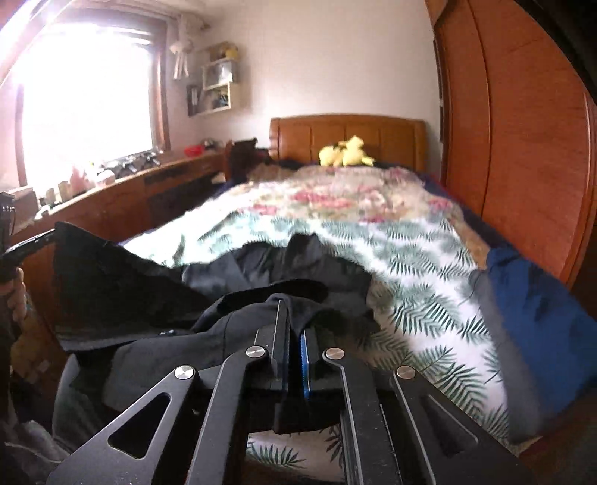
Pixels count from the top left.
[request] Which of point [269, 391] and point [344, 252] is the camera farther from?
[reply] Probably point [344, 252].
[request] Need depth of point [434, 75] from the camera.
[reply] It's about 1.360 metres away.
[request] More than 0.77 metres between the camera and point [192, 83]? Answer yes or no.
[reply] yes
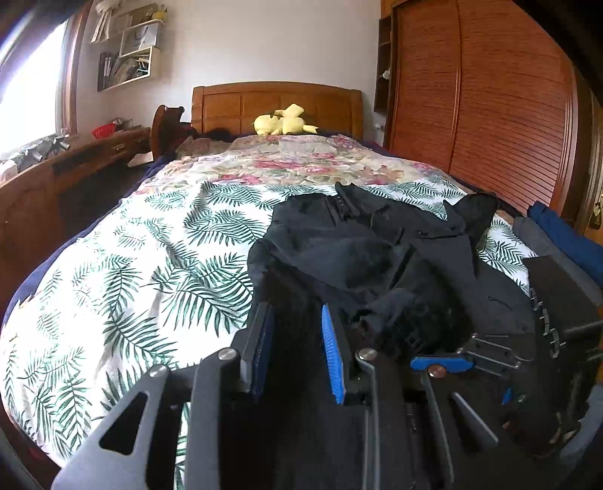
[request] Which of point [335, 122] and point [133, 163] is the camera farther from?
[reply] Probably point [335, 122].
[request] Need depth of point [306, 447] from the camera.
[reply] It's about 0.127 metres away.
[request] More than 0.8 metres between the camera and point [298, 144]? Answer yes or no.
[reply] yes
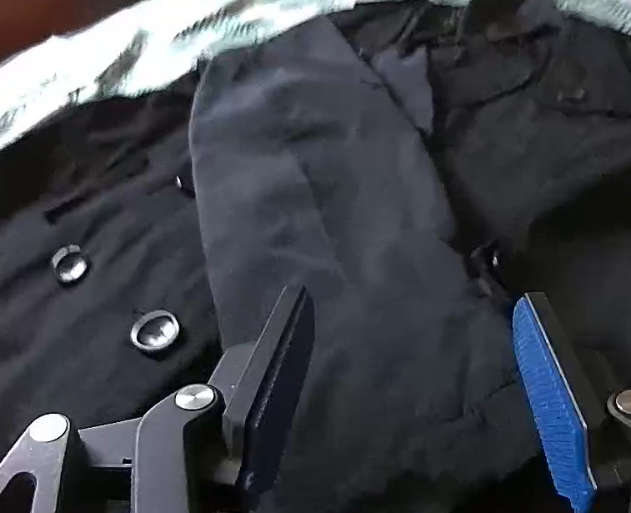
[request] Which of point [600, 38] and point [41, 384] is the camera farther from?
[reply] Probably point [600, 38].
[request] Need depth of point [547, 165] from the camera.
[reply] It's about 0.277 metres away.
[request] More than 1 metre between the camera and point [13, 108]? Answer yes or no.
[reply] no
